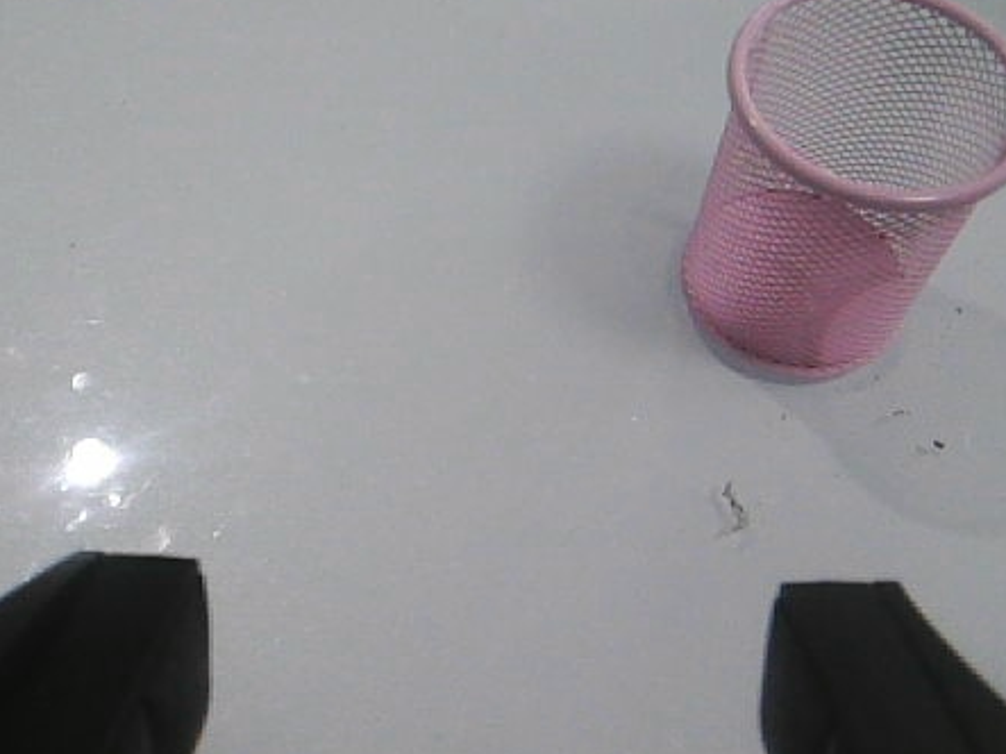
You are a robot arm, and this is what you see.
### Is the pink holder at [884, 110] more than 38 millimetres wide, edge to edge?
Yes

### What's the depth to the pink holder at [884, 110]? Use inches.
14.2 inches

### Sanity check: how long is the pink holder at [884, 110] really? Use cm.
12.3 centimetres

